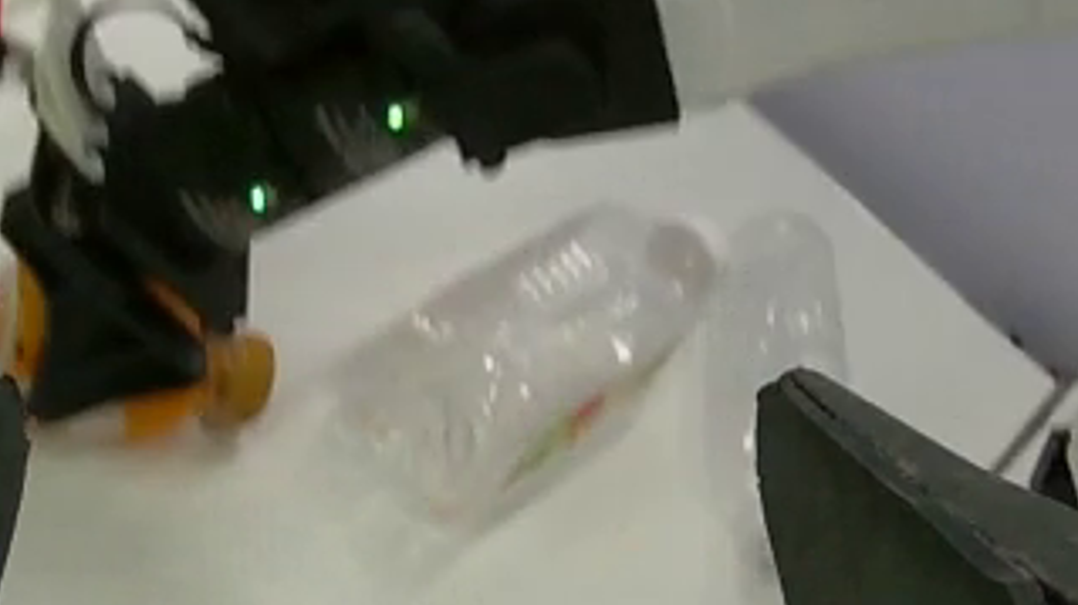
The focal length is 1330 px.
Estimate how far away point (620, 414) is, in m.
0.67
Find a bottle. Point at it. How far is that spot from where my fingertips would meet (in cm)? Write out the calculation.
Where the fingertips would meet: at (386, 363), depth ≈ 14.9 cm
Bottle: at (478, 393), depth ≈ 56.1 cm
Forward = object depth - fingertip depth = 56.1 - 14.9 = 41.2 cm
Right of the fingertips ≈ 2.3 cm
Down from the fingertips ≈ 5.8 cm
Straight-line distance = √(forward² + right² + down²) = √(41.2² + 2.3² + 5.8²) = 41.7 cm
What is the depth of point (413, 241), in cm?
69.2
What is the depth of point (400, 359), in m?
0.57
